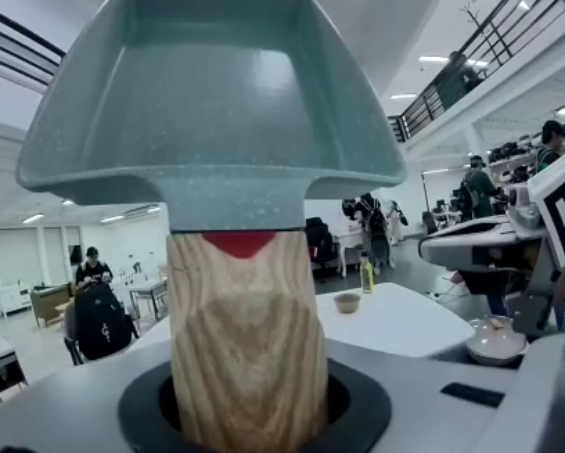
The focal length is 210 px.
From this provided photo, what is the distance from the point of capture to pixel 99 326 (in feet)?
3.013

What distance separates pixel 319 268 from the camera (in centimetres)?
429.9

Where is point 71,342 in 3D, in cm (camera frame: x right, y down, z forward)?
(-123.9, 74.1, 77.3)

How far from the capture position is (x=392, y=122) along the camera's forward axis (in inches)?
220.13

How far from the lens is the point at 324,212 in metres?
4.117

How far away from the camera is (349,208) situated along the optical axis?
4.011m

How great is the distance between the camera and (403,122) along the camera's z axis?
17.818 feet

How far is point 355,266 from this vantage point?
4.076 metres

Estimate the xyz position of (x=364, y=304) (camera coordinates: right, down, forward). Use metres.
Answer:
(0.356, 0.326, 0.858)

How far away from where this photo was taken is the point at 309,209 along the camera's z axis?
13.480 feet

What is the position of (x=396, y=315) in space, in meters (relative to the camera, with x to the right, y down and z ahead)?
(0.425, 0.320, 0.712)

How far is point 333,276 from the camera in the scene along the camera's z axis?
3833 millimetres
